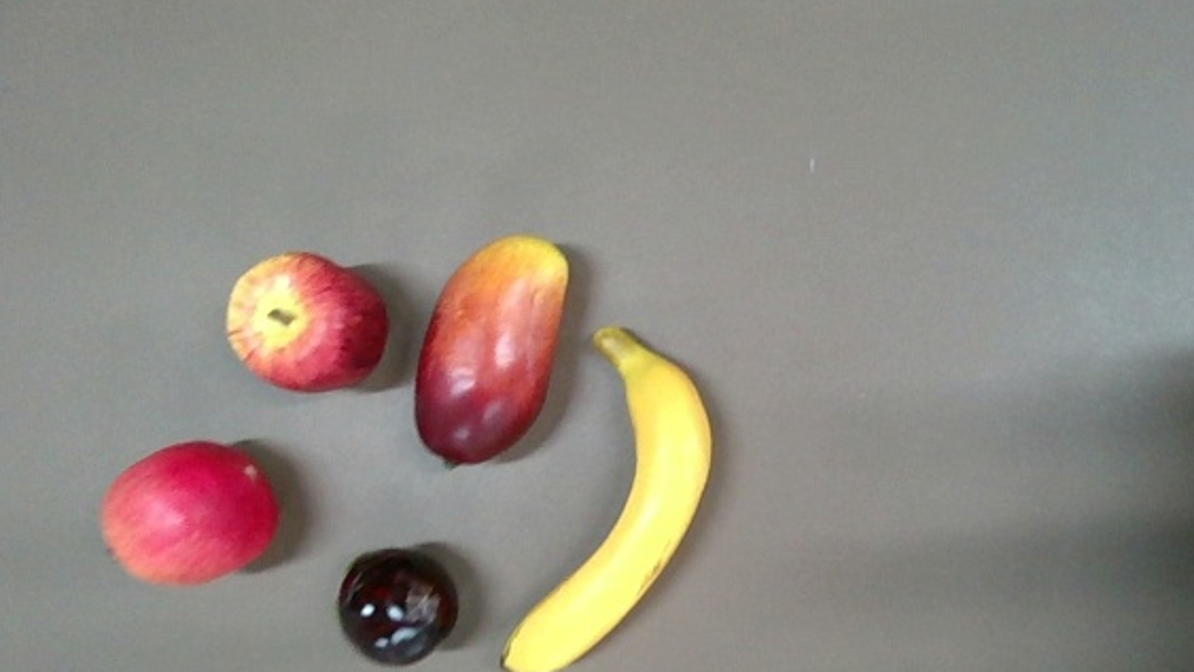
[INFO] estimated depth of the small dark round fruit seen at 397,596: 41.5 cm
[INFO] sensor-to-banana distance: 41.1 cm
[INFO] breadth of the small dark round fruit seen at 397,596: 5.9 cm
[INFO] the plain red round fruit seen at 191,511 distance from viewpoint: 41.2 cm
